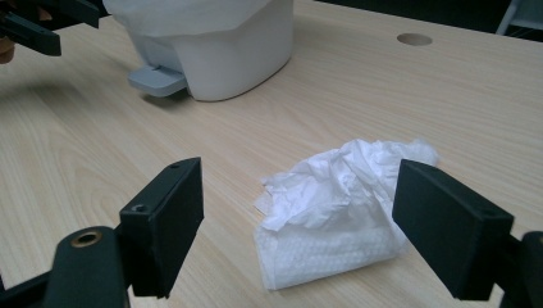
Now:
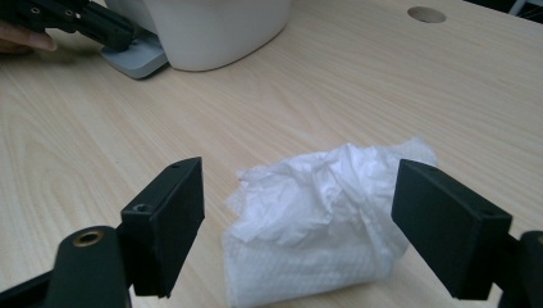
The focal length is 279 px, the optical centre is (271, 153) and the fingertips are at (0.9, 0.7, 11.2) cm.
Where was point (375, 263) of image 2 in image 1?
[393, 241]
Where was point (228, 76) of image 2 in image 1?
[244, 103]
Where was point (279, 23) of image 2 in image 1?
[286, 55]
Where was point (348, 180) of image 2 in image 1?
[361, 166]
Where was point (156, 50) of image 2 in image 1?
[177, 76]
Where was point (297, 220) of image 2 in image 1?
[321, 205]
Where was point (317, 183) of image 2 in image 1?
[335, 172]
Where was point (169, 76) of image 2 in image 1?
[192, 107]
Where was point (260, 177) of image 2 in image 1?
[283, 178]
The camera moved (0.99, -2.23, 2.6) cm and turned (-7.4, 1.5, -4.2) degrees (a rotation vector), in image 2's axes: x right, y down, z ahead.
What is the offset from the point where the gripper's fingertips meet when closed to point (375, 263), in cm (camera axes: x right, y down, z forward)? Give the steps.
In image 1: (393, 241)
Lens distortion: small
With the camera's turn undone = (393, 241) rotated by (7.4, -1.5, 4.2) degrees = (375, 210)
Disparity in y = 210 - 263 = -53 px
Pixels from centre = 210 - 153 = 57 px
Depth = (focal length * move down - pixels from centre * move ahead) / disparity = (279 * (-2.23) - 57 * 2.6) / (-53) = (-622.17 - 148.2) / (-53) = -770.37 / (-53) = 14.5 cm
Right of the camera = (x - centre x) * depth / focal length = (375 - 271) * 14.5 / 279 = 5.4 cm
Down from the camera = (y - centre y) * depth / focal length = (263 - 153) * 14.5 / 279 = 5.7 cm
Offset = (right, down, depth) - fingertips = (5.4, 5.7, 14.5) - (0.9, 0.7, 11.2) = (4.5, 5.0, 3.3) cm
Between the fingers? no
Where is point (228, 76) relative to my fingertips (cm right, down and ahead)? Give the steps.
In image 1: (244, 103)
Lens distortion: small
With the camera's turn undone = (244, 103) rotated by (7.4, -1.5, 4.2) degrees = (241, 62)
Disparity in y = 62 - 76 = -14 px
Pixels from centre = 62 - 153 = -91 px
Depth = (focal length * move down - pixels from centre * move ahead) / disparity = (279 * (-2.23) - (-91) * 2.6) / (-14) = (-622.17 - (-236.6)) / (-14) = -385.57 / (-14) = 27.5 cm
Right of the camera = (x - centre x) * depth / focal length = (228 - 271) * 27.5 / 279 = -4.2 cm
Down from the camera = (y - centre y) * depth / focal length = (76 - 153) * 27.5 / 279 = -7.6 cm
Offset = (right, down, depth) - fingertips = (-4.2, -7.6, 27.5) - (0.9, 0.7, 11.2) = (-5.1, -8.3, 16.3) cm
Between the fingers? no
